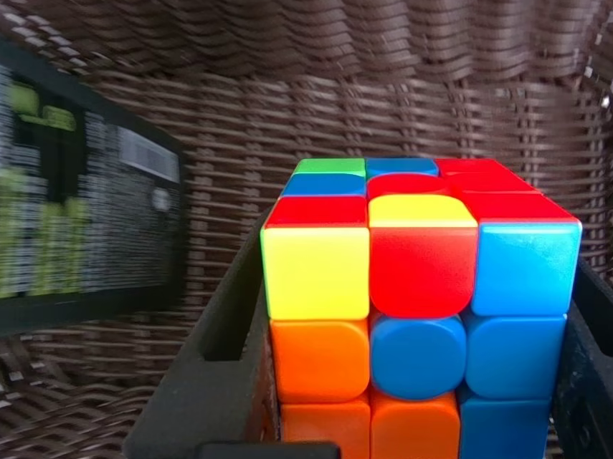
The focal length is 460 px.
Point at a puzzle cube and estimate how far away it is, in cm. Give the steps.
Location: (416, 344)
Edges: (371, 356), (465, 359)
Size in the image = sqrt((465 - 371)^2 + (359 - 356)^2) = 94 px
Physical size ≈ 2.0 cm
Distance = focal length * physical size / size in the image = 460 * 2.0 / 94 = 9.8 cm
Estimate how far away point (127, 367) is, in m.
0.180
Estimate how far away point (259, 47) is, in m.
0.175
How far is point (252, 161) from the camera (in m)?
0.187
